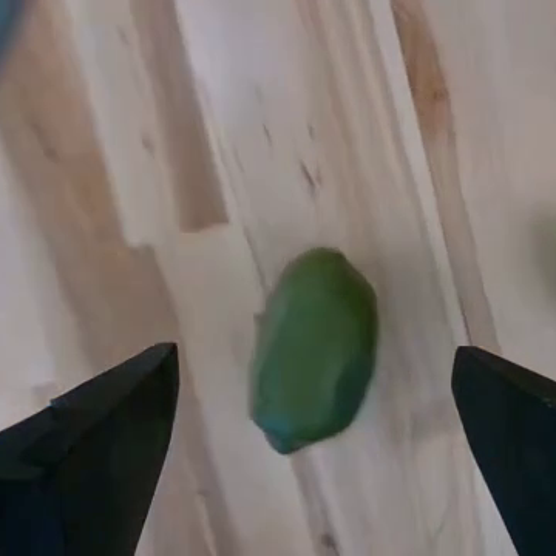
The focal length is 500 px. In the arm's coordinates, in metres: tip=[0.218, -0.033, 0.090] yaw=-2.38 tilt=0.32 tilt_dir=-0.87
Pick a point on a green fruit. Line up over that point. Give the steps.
Green fruit: at (317, 334)
Going straight down, the gripper lands at: (307, 331)
Error right in the image ≈ 0.004 m
Error up in the image ≈ -0.001 m
Image right, in the arm's axes = (cos(yaw), sin(yaw)) = (cos(-2.38), sin(-2.38)) = (-0.724, -0.690)
Image up, in the arm's axes = (-sin(yaw), cos(yaw)) = (0.690, -0.724)
Move = error right * image right + error up * image up = 0.004 * (-0.724, -0.690) + (-0.001) * (0.690, -0.724) = (-0.004, -0.002) m
Target = tip + move = (0.218, -0.033) + (-0.004, -0.002) = (0.214, -0.035) m
Length of the move = sqrt((-0.004)^2 + (-0.002)^2) = 0.004 m
Lined up to begin with (within 0.02 m)? 0.004 < 0.02, so yes
